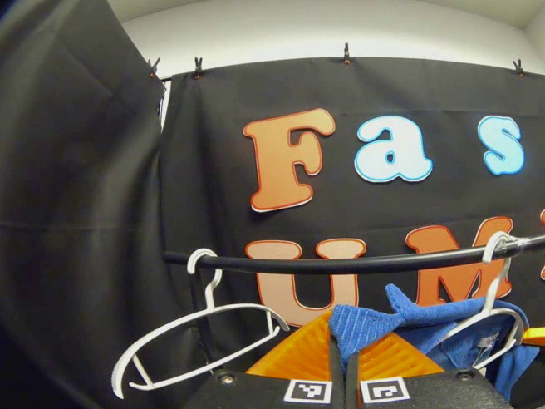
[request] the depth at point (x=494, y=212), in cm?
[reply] about 56.9 centimetres
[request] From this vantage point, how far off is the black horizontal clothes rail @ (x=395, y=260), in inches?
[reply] about 8.4 inches
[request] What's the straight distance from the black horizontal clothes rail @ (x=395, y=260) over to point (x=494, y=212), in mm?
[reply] about 633 millimetres
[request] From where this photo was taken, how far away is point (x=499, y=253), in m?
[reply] about 0.166 metres
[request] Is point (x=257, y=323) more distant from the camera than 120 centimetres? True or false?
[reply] false
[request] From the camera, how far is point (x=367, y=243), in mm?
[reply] about 628 millimetres
